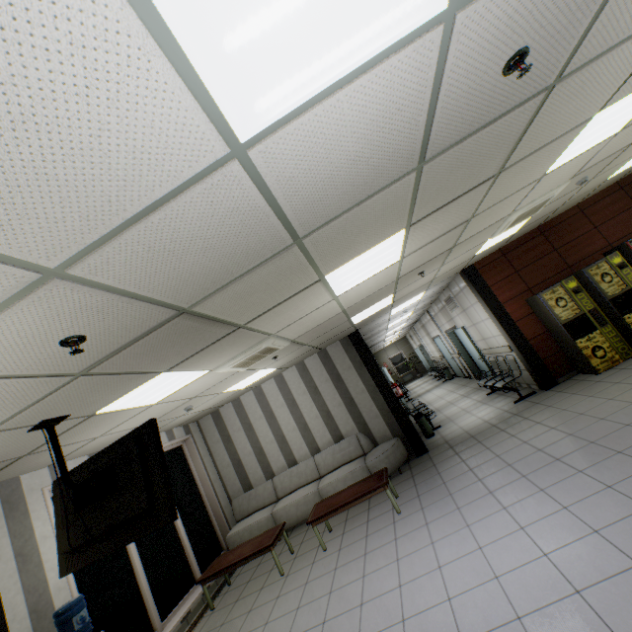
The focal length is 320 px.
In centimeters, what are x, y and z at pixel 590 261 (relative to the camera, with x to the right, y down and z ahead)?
(634, -127, 731)

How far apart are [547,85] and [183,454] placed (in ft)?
29.2

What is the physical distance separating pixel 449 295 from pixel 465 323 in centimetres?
100

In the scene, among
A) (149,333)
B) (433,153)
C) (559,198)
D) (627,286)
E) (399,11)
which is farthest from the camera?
(627,286)

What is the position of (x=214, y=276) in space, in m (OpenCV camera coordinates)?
(-0.69, -0.27, 2.16)

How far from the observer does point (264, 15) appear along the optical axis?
941 millimetres

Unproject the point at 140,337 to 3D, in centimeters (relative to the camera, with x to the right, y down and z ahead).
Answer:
(-136, 17, 246)

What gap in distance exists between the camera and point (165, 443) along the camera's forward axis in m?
7.11

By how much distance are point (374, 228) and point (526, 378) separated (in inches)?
284

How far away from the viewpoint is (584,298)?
655 cm

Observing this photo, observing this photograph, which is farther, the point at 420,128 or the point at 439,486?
the point at 439,486

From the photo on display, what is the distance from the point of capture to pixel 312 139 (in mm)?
1482

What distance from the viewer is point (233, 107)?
3.77 ft

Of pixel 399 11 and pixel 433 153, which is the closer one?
pixel 399 11

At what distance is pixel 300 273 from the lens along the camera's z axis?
9.39 feet

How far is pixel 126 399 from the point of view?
3.67 meters

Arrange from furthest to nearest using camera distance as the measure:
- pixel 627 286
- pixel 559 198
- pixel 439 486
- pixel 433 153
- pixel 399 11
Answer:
1. pixel 627 286
2. pixel 559 198
3. pixel 439 486
4. pixel 433 153
5. pixel 399 11

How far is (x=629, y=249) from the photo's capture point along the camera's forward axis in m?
6.49

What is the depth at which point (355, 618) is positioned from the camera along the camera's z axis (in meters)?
3.46

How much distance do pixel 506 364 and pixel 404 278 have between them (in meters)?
4.79

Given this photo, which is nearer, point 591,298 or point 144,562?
point 144,562

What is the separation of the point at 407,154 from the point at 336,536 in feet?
20.2

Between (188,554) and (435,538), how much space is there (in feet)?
16.6
